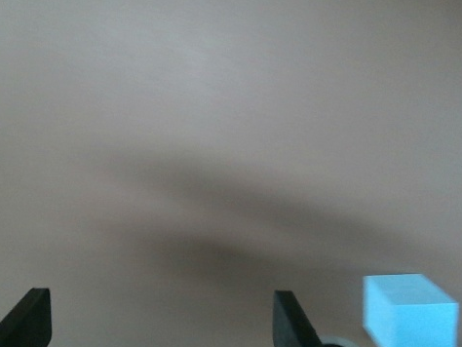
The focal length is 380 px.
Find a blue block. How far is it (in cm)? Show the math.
Location: (410, 316)
Opposite edges: (364, 318), (457, 318)
Size in the image = 457 − 364 = 93 px
Actual size ≈ 9.0 cm
Distance = focal length × actual size / size in the image = 380 × 9.0 / 93 = 36.8 cm
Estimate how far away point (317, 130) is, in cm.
39.5
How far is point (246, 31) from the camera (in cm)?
38.4
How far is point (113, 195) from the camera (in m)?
0.413
